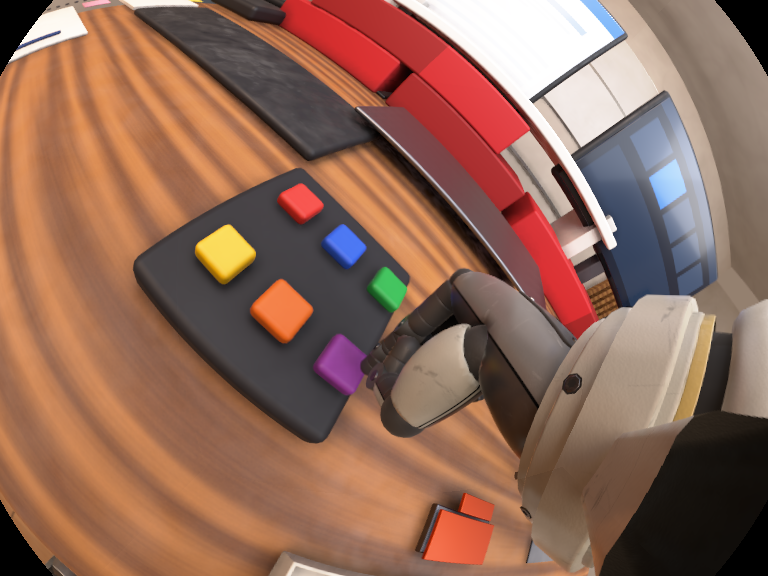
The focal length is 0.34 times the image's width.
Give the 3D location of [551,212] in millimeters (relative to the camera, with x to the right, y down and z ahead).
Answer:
(1315, -593, 1730)

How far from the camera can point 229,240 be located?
137 millimetres

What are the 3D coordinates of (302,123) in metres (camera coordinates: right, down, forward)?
(-0.102, -0.205, 0.275)

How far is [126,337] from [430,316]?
0.577ft

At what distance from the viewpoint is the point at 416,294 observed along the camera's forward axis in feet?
0.96

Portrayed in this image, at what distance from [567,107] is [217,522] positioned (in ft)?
7.27

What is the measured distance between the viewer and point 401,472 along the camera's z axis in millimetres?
179

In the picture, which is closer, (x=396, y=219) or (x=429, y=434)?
(x=429, y=434)

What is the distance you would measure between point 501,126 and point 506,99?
0.11 meters

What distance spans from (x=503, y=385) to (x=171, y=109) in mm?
358

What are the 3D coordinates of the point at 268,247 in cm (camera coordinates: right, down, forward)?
(-7.9, -2.8, 16.8)

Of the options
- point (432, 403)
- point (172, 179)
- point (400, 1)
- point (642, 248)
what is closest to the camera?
point (432, 403)

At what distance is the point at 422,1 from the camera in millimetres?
391

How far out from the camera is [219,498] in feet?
0.31

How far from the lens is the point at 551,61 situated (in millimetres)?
407

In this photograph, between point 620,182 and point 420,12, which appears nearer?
point 420,12

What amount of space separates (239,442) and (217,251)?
0.11 metres

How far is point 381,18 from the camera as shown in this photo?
0.43 m

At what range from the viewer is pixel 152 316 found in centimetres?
11.8

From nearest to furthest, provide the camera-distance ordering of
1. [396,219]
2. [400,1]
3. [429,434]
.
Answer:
[429,434], [396,219], [400,1]

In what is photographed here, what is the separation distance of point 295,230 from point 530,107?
64.6cm

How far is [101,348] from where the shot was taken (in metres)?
0.09

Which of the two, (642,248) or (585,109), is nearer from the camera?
(642,248)
